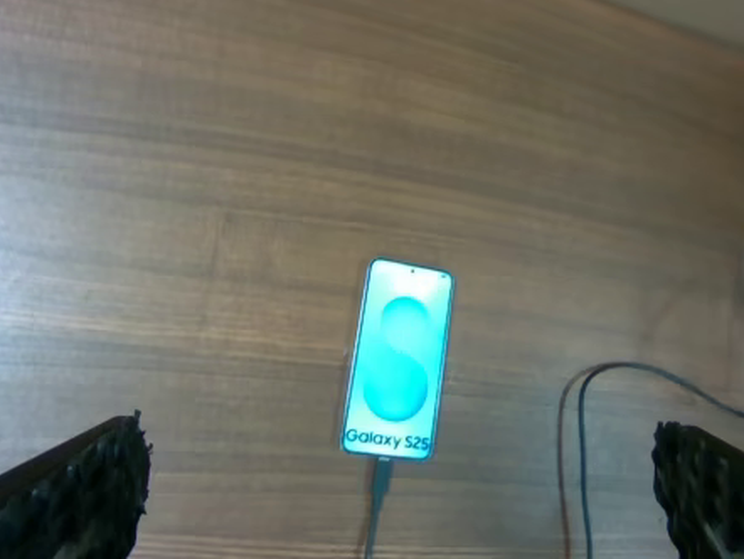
Prompt: How long is the phone? Measure in centimeters. Round it.
Response: 15

Prompt: Would you mind estimating how wide the phone is? Measure in centimeters. Round it.
Response: 7

